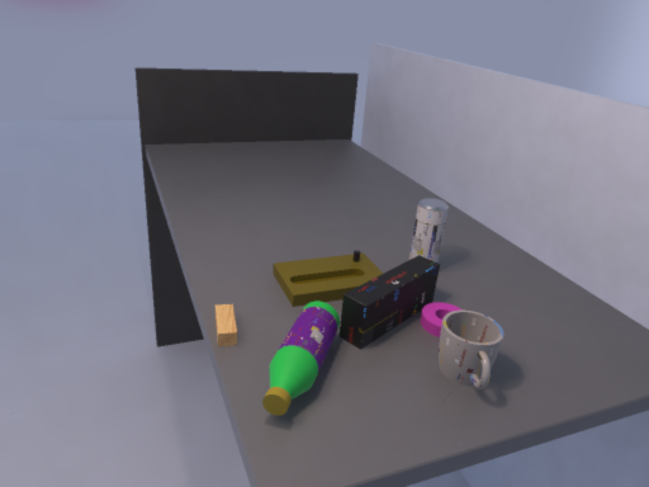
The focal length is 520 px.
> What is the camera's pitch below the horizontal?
26°
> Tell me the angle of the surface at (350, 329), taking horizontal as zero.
90°
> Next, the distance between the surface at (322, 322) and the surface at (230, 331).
13.0 cm
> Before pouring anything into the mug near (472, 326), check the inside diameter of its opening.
7.0 cm
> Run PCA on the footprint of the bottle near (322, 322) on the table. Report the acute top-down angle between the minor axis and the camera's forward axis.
74°
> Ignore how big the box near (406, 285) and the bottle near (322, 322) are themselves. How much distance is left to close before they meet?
0.6 cm
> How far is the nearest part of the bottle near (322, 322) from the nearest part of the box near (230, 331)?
7.1 cm
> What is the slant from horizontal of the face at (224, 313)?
0°
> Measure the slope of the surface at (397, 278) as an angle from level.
1°
